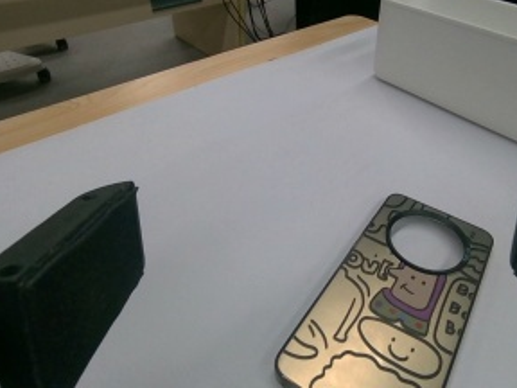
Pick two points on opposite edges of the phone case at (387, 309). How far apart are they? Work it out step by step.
Real span ≈ 7.8 cm
Edges: (326, 283), (460, 340)
Span in pixels = √((460 − 326)² + (340 − 283)²) = 146 px
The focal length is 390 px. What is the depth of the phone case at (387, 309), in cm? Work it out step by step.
Distance from the camera = focal length × real span / span in pixels = 390 × 7.8 / 146 = 20.8 cm
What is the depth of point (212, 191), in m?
0.308
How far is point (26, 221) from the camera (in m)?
0.278
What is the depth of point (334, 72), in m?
0.476
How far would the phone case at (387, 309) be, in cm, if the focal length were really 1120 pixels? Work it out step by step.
Distance from the camera = focal length × real span / span in pixels = 1120 × 7.8 / 146 = 59.8 cm
